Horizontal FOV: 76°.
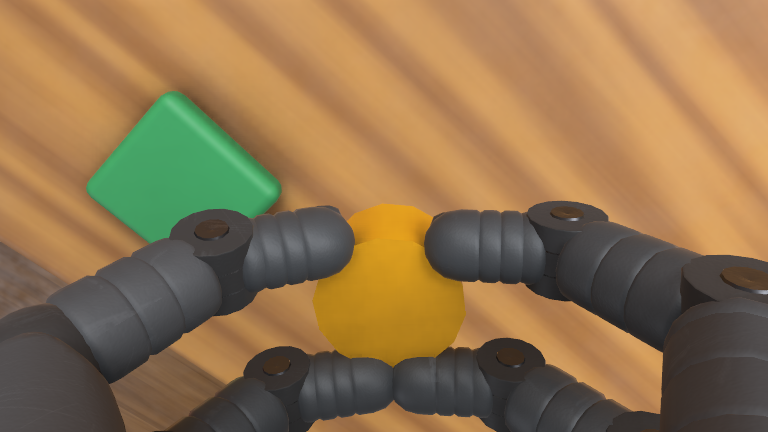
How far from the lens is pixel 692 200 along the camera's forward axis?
0.319m

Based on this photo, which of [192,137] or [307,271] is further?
[192,137]

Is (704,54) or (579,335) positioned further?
(579,335)

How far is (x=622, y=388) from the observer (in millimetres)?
382

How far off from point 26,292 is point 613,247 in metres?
1.551

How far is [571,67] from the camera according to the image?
0.287 m

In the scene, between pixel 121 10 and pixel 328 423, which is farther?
pixel 328 423

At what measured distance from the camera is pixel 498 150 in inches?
12.11

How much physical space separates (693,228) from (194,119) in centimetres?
32.6

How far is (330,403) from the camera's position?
0.378 feet

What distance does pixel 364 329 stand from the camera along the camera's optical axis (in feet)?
0.384

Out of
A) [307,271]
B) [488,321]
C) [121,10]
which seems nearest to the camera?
[307,271]

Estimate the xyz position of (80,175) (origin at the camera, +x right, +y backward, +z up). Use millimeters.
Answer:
(-198, -318, 26)

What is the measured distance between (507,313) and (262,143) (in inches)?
8.23

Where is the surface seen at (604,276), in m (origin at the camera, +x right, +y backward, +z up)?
(0.039, -0.087, -0.011)

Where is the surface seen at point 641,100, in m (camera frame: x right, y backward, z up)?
(0.155, -0.294, 0.070)

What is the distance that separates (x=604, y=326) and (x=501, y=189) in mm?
137

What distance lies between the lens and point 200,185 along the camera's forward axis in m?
0.296

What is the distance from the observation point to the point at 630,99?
29.4cm

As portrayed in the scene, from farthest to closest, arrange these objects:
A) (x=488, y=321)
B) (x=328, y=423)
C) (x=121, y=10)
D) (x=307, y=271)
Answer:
(x=328, y=423), (x=488, y=321), (x=121, y=10), (x=307, y=271)

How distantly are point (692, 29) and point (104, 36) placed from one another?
1.109 ft

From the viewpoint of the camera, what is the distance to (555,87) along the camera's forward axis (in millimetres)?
292
